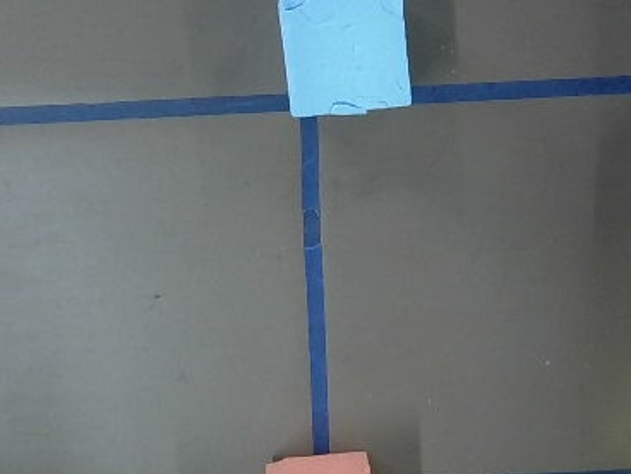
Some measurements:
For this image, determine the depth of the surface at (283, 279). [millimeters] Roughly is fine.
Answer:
Around 470 mm
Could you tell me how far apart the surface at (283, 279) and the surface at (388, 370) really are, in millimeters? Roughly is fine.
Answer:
Around 85 mm
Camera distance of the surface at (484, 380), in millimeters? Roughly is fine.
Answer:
Around 484 mm
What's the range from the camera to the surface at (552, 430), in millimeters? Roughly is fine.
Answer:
Around 490 mm
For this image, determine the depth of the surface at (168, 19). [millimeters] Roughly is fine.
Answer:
Around 442 mm
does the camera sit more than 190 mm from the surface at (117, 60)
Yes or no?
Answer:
Yes
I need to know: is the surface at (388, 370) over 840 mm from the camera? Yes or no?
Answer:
No
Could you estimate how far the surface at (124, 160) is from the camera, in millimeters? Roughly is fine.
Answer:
Around 456 mm
